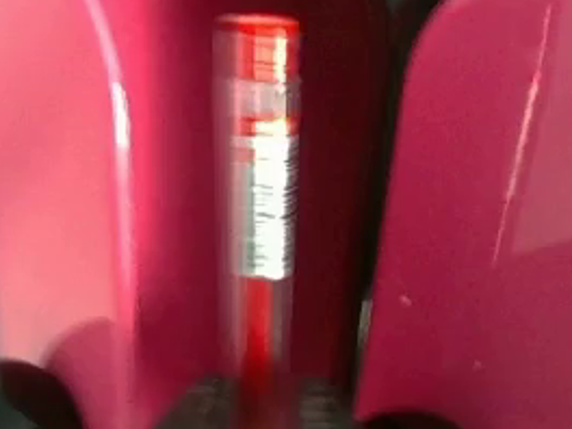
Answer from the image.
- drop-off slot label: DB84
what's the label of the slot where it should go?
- DB84
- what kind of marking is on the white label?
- dark lines, like a barcode
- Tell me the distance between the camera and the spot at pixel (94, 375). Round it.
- 15cm
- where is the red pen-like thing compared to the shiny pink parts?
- in between them
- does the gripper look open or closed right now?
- open
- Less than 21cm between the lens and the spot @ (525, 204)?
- yes
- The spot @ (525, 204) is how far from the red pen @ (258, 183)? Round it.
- 4cm
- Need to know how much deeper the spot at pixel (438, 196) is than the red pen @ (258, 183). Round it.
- 3cm
